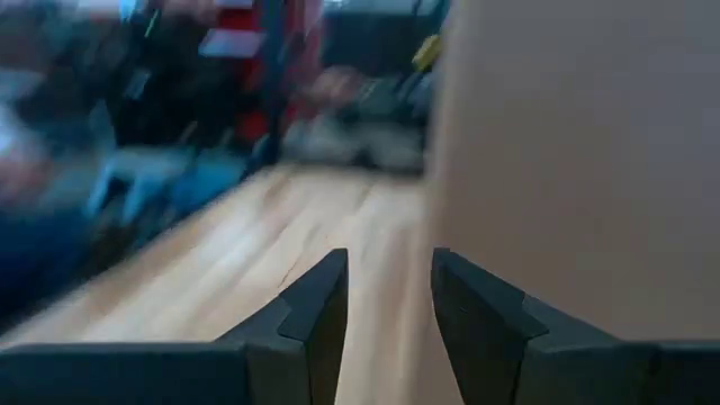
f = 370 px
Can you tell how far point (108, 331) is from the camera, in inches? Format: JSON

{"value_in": 12.0}

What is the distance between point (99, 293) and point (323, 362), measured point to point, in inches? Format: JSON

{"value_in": 14.9}

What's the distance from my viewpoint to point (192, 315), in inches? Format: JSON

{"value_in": 13.0}

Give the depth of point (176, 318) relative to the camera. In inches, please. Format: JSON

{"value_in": 12.7}

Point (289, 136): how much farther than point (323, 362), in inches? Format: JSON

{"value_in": 29.5}

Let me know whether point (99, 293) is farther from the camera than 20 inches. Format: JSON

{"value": false}

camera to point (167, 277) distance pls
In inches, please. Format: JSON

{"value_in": 15.0}

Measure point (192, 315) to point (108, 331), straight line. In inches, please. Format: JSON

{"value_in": 2.6}

